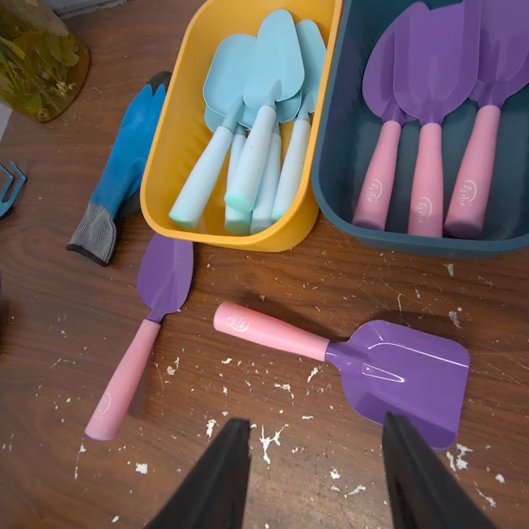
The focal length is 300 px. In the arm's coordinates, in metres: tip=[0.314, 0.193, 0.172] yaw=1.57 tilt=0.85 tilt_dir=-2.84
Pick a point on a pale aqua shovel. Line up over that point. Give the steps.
Pale aqua shovel: pixel (276, 68)
Spot straight below the gripper: (369, 402)
Gap right in the picture ≈ -0.066 m
Gap up in the picture ≈ 0.284 m
Picture right, in the arm's axes = (cos(yaw), sin(yaw)) = (cos(1.57), sin(1.57)) = (0.001, 1.000)
Picture up, in the arm's axes = (-sin(yaw), cos(yaw)) = (-1.000, 0.001)
Move = gap right × picture right + gap up × picture up = -0.066 × (0.001, 1.000) + 0.284 × (-1.000, 0.001) = (-0.284, -0.066) m
Target = tip + move = (0.314, 0.193) + (-0.284, -0.066) = (0.030, 0.127) m
Length of the move = √((-0.284)² + (-0.066)²) = 0.292 m
Lined up before moving (within 0.02 m)? 0.292 ≥ 0.02, so no
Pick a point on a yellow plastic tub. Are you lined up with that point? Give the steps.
Yellow plastic tub: pixel (223, 17)
Spot straight below the gripper: (369, 402)
Gap right in the picture ≈ -0.119 m
Gap up in the picture ≈ 0.345 m
Picture right, in the arm's axes = (cos(yaw), sin(yaw)) = (cos(1.57), sin(1.57)) = (0.001, 1.000)
Picture up, in the arm's axes = (-sin(yaw), cos(yaw)) = (-1.000, 0.001)
Move = gap right × picture right + gap up × picture up = -0.119 × (0.001, 1.000) + 0.345 × (-1.000, 0.001) = (-0.345, -0.119) m
Target = tip + move = (0.314, 0.193) + (-0.345, -0.119) = (-0.031, 0.074) m
Length of the move = √((-0.345)² + (-0.119)²) = 0.365 m
Lined up (within 0.02 m)? 0.365 ≥ 0.02, so no
